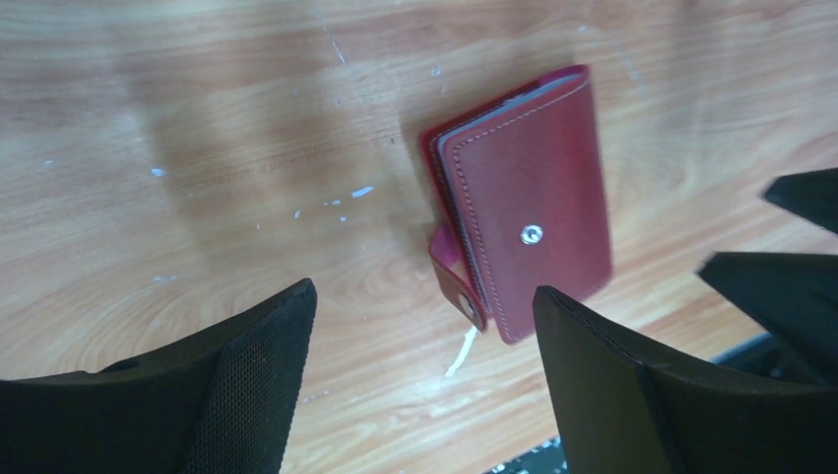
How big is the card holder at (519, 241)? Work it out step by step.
Real span ~ 10.7 cm
Edge pixels: (501, 95), (530, 333)
Apparent span = sqrt((530 - 501)**2 + (333 - 95)**2) = 240 px
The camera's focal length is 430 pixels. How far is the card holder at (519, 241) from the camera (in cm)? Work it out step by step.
Distance from the camera = focal length * real span / apparent span = 430 * 10.7 / 240 = 19.2 cm
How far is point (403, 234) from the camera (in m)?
0.19
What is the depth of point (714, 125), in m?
0.23
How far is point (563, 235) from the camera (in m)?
0.19
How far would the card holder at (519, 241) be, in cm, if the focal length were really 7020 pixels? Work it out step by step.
Distance from the camera = focal length * real span / apparent span = 7020 * 10.7 / 240 = 313.0 cm
